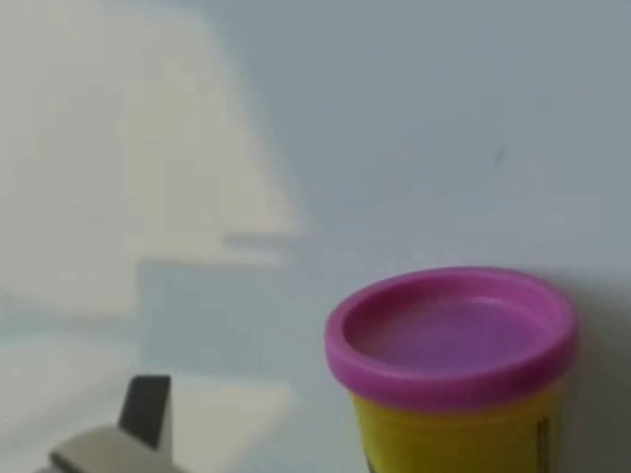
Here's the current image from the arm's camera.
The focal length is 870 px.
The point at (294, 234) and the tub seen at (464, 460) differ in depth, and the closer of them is the tub seen at (464, 460).
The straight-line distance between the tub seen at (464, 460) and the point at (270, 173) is 81 millimeters.
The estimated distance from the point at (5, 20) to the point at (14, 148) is 31 millimeters.
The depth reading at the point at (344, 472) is 224 millimeters.
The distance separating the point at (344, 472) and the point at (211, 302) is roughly 56 millimeters.
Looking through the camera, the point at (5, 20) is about 211 millimeters away.
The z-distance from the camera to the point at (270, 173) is 209 millimeters.
